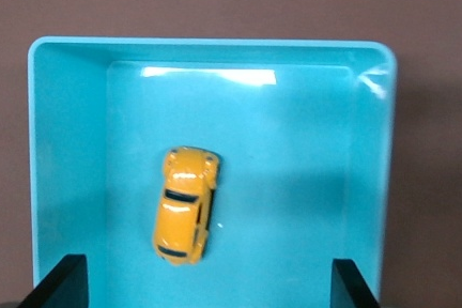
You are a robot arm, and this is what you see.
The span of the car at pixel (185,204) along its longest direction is 10.3 centimeters.
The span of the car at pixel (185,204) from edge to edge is 4.6 centimeters.
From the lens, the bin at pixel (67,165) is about 33.1 centimeters away.
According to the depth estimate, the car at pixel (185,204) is 34.6 centimeters from the camera.
